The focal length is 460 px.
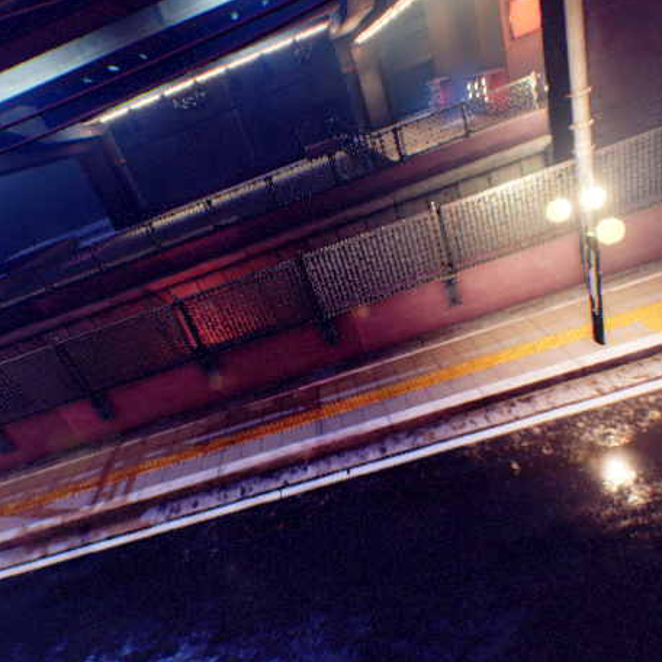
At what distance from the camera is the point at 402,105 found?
4990cm

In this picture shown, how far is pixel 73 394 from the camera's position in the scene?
8.97m

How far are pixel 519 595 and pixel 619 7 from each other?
29.8 ft

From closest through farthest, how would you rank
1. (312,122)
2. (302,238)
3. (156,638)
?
(156,638) → (302,238) → (312,122)

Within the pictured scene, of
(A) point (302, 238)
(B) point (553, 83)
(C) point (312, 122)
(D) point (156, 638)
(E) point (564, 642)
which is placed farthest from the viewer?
(C) point (312, 122)

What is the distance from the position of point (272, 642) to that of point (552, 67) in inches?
414

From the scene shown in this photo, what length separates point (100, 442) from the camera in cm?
894

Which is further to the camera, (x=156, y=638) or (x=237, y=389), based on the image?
(x=237, y=389)

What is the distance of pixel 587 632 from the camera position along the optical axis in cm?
409

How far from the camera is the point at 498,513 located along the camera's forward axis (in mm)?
5329

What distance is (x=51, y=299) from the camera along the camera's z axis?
18.7 metres

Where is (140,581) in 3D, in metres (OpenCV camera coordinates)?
(-2.55, 3.34, 5.95)

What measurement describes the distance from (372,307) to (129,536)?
17.7 feet

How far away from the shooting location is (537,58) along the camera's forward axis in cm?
2394

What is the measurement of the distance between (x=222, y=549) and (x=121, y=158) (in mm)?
38346

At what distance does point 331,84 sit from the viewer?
45.9 meters

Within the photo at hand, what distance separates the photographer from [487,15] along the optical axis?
24143 mm

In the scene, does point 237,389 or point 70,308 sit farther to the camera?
point 70,308

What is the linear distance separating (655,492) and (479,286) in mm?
4216

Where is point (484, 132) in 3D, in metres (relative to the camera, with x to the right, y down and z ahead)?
(5.53, -7.22, 17.59)

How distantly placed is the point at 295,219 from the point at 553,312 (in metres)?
12.1

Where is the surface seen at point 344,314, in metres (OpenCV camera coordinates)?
(0.22, -0.29, 8.36)

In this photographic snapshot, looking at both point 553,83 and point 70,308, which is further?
point 70,308
